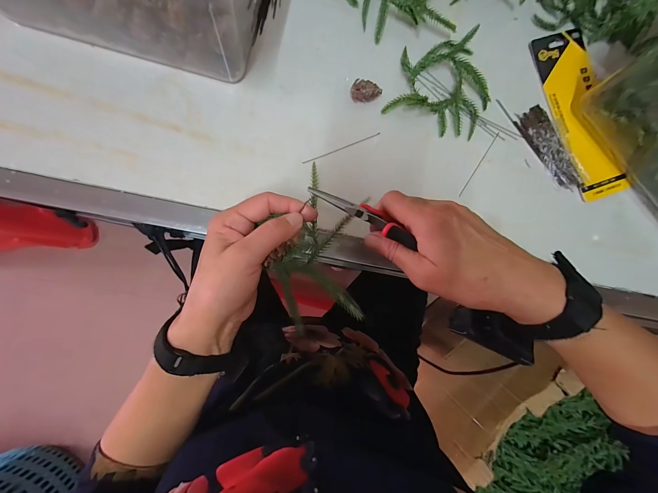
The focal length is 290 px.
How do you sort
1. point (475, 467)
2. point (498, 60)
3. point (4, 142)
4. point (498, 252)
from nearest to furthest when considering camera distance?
point (498, 252)
point (4, 142)
point (498, 60)
point (475, 467)

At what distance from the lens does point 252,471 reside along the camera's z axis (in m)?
0.198

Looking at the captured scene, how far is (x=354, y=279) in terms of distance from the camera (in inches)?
24.37

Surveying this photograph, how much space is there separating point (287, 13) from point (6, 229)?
0.978m

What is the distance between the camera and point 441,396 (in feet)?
2.461

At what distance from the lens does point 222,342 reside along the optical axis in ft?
0.787

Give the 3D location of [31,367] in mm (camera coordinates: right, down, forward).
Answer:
(-1038, 421, 1000)

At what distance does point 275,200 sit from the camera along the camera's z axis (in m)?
0.239

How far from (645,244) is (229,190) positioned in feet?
1.760

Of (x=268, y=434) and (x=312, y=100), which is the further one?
(x=312, y=100)

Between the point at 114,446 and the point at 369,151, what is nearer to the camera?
the point at 114,446

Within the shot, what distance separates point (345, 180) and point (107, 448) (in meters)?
0.345

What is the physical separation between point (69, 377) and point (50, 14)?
127.5cm

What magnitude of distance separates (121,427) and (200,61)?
1.176ft

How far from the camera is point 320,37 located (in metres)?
0.344

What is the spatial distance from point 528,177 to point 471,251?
243 mm

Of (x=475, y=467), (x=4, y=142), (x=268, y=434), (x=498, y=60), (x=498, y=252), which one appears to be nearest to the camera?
(x=498, y=252)

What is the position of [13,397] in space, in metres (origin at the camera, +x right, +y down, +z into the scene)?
(-1.066, 0.511, 0.971)

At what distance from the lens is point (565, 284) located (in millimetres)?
198

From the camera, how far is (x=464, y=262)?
0.202 metres

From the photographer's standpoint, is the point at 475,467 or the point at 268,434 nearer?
the point at 268,434

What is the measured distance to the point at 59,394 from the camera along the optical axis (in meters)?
1.049

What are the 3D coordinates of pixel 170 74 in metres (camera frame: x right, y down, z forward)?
(-0.177, -0.192, 0.320)
